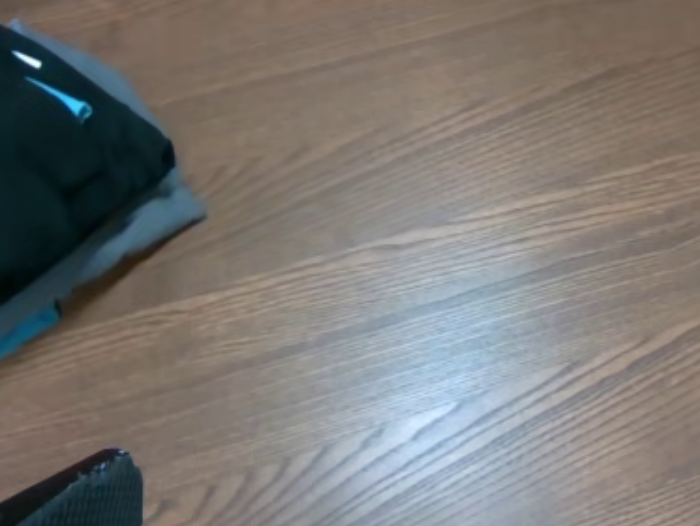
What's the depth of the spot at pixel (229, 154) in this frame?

617 millimeters

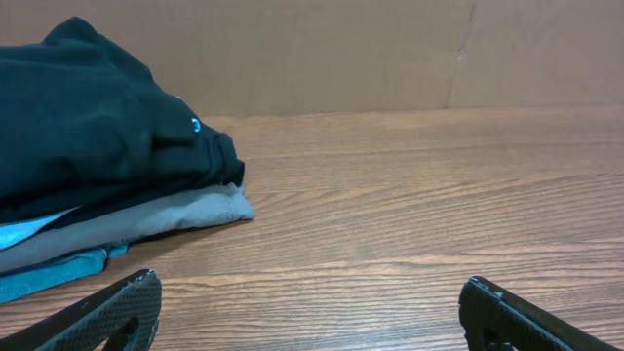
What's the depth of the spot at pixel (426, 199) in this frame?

398 millimeters

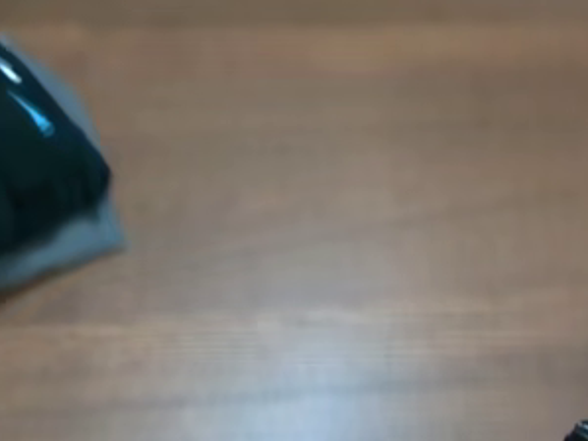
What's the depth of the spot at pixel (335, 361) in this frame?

573 millimeters

